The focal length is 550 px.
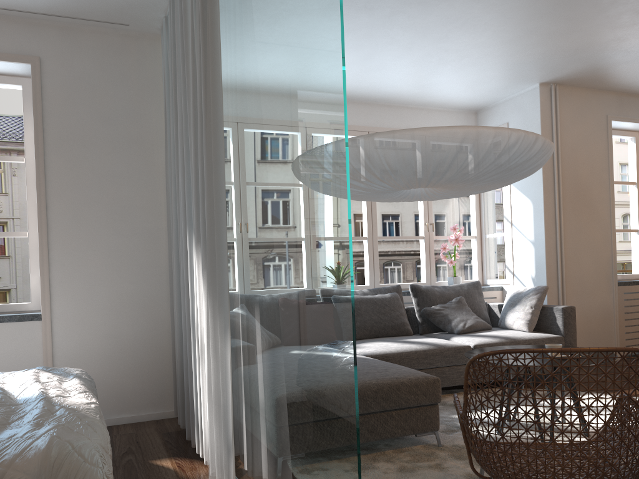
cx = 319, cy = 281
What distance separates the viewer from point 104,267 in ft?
12.7

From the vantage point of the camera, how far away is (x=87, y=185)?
12.6ft

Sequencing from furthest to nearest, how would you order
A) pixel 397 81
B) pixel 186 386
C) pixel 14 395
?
pixel 397 81 > pixel 186 386 > pixel 14 395

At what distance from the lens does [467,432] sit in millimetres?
2064

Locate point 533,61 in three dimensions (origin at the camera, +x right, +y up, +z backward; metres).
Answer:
(1.86, 1.91, -4.80)

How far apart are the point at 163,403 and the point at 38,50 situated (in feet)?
8.48

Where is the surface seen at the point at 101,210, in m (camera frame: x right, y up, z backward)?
(-1.53, 0.49, -3.86)

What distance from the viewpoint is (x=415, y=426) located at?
301cm

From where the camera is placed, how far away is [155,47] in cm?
401

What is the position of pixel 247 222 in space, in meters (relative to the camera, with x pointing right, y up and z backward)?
(-0.31, 0.25, -2.34)

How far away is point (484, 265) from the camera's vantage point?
20.4 ft

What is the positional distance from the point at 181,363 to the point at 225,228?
4.69 feet

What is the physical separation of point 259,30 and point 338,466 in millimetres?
1575

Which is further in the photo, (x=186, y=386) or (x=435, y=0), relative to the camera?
(x=435, y=0)

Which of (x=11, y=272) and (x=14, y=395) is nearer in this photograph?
(x=14, y=395)

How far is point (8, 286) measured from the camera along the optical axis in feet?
180

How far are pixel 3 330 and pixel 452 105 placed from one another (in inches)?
189

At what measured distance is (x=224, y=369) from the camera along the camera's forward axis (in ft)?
7.82

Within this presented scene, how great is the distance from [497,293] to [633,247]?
23.1 meters

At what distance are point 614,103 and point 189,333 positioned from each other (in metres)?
5.11

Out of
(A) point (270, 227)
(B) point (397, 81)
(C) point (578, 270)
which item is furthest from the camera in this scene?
(C) point (578, 270)

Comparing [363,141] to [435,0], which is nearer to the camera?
[363,141]

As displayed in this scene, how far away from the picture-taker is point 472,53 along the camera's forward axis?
458cm
